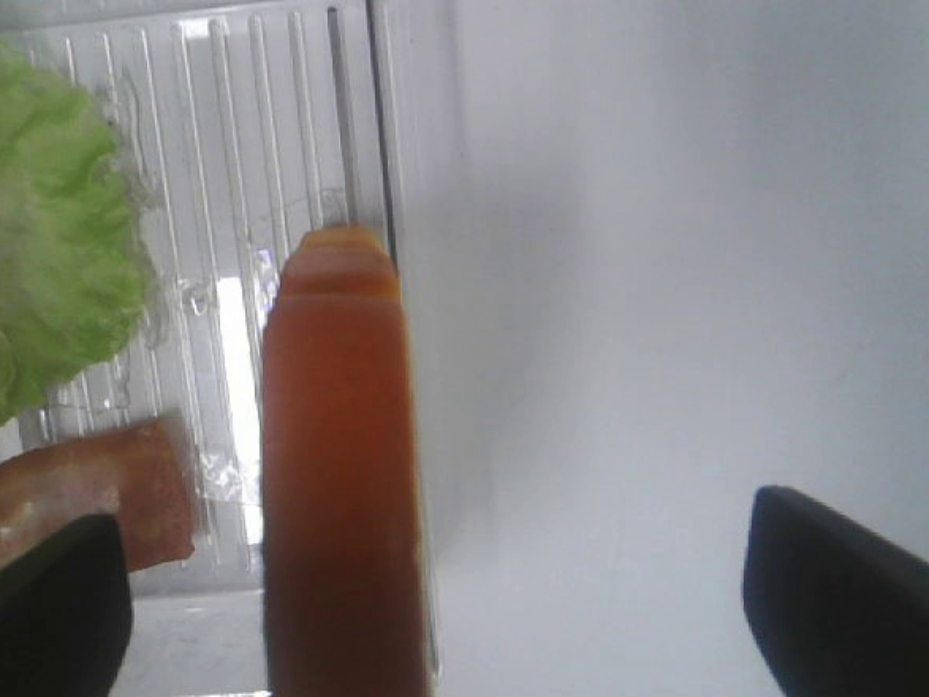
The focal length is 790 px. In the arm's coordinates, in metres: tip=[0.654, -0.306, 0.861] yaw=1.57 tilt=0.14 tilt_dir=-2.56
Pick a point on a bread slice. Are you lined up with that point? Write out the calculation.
Bread slice: at (336, 525)
Spot straight below the gripper: (424, 558)
Error right in the picture ≈ -0.009 m
Error up in the picture ≈ 0.017 m
Picture right, in the arm's axes = (cos(yaw), sin(yaw)) = (cos(1.57), sin(1.57)) = (0.001, 1.000)
Picture up, in the arm's axes = (-sin(yaw), cos(yaw)) = (-1.000, 0.001)
Move = error right * picture right + error up * picture up = -0.009 * (0.001, 1.000) + 0.017 * (-1.000, 0.001) = (-0.017, -0.009) m
New position = tip + move = (0.654, -0.306) + (-0.017, -0.009) = (0.637, -0.315) m
Length of the move = sqrt((-0.017)^2 + (-0.009)^2) = 0.019 m
Lined up (within 0.02 m)? 0.019 < 0.02, so yes
